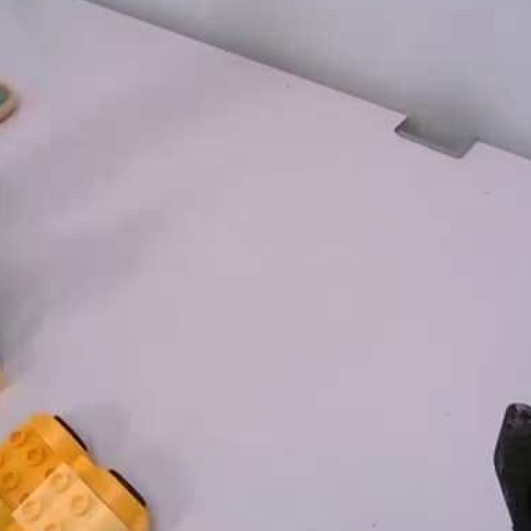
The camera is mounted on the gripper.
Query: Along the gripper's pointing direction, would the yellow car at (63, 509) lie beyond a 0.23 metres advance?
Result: no
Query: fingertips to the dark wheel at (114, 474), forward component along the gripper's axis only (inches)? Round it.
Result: 5
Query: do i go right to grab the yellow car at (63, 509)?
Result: no
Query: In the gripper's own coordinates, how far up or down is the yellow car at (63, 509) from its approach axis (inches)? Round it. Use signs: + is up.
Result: -6
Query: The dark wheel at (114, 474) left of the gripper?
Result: yes
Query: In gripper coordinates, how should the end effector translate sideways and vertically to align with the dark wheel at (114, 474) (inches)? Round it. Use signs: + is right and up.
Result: -2, -6
